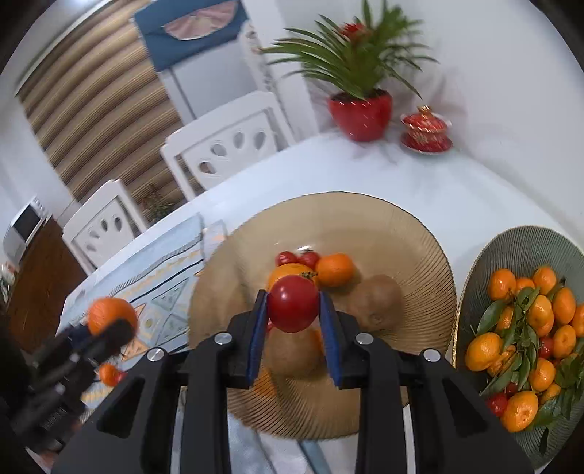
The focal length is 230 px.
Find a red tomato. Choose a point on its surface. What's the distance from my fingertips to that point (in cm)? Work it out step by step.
Where the fingertips would meet: at (294, 303), depth ≈ 12.9 cm
Red tomato: at (292, 298), depth ≈ 11.1 cm
Ahead = object depth - fingertip depth = 11.1 - 12.9 = -1.8 cm
Right of the fingertips ≈ -0.1 cm
Down from the fingertips ≈ -0.8 cm
Straight-line distance = sqrt(ahead^2 + right^2 + down^2) = sqrt((-1.8)^2 + (-0.1)^2 + (-0.8)^2) = 2.0 cm
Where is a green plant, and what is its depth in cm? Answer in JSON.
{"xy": [353, 56], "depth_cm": 31.5}
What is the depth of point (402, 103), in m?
0.453
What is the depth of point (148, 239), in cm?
50.1
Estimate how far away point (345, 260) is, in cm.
24.8
